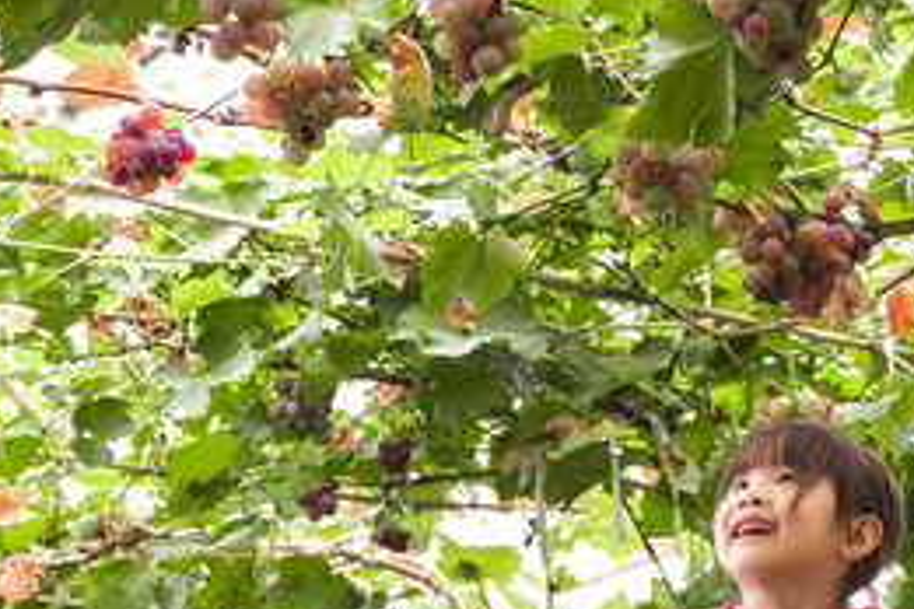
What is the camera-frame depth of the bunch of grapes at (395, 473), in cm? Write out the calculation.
Edge pixels: (394, 436), (392, 551)
True span across the view ~ 14.6 cm
Span in the image = sqrt((394 - 392)**2 + (551 - 436)**2) = 115 px
Focal length ~ 1820 px
Depth = focal length * true span / span in the image = 1820 * 14.6 / 115 = 231.1 cm
